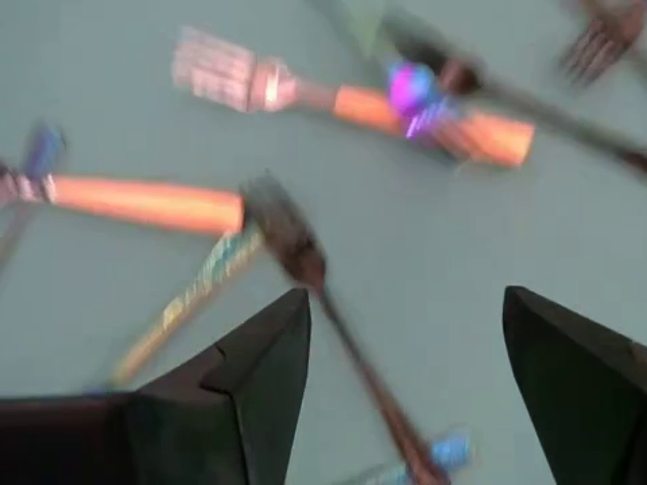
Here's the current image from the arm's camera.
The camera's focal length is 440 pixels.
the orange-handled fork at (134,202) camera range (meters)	0.256
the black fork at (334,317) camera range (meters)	0.255
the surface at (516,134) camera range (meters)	0.233
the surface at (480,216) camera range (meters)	0.248
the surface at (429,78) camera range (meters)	0.238
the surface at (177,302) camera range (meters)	0.263
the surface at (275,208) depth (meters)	0.258
